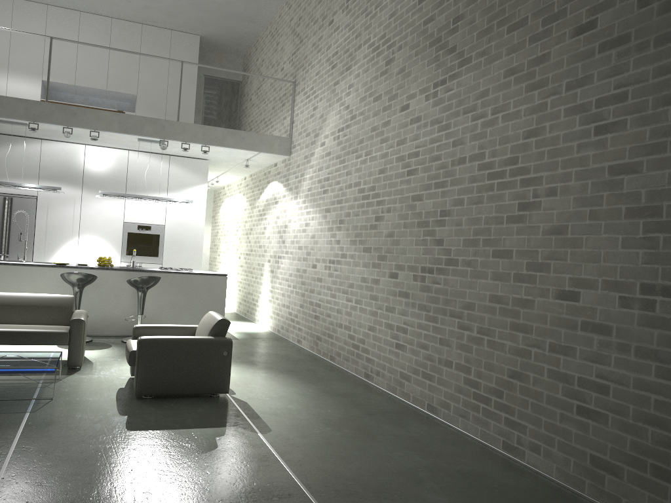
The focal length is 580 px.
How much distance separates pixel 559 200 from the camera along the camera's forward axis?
3896 mm

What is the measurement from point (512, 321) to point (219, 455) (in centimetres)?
226

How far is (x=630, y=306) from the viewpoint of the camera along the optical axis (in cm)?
332

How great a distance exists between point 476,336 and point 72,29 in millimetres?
10889

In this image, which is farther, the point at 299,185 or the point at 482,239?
the point at 299,185

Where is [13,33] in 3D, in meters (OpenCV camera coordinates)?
(-6.30, -4.26, 11.36)

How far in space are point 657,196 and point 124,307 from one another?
718 centimetres

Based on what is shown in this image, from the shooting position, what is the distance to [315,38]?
893cm

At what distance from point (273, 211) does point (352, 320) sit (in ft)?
13.4

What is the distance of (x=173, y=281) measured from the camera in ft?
28.4

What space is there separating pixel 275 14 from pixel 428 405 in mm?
8771

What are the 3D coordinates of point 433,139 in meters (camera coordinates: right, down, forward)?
(0.92, -1.05, 5.47)

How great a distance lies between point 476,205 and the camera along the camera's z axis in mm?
4774

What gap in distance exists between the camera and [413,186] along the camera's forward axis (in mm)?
5776

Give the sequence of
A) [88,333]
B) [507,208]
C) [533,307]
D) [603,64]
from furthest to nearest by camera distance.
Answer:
[88,333] > [507,208] > [533,307] > [603,64]

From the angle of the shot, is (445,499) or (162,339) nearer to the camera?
(445,499)

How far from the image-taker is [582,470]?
3.57 metres

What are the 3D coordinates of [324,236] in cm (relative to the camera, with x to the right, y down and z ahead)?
(-15, -21, 798)

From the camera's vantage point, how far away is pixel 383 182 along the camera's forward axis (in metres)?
6.39

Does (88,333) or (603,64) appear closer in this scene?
(603,64)

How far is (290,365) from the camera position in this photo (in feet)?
23.3

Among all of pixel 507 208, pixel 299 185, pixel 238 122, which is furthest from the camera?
pixel 238 122

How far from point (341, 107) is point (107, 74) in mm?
6798
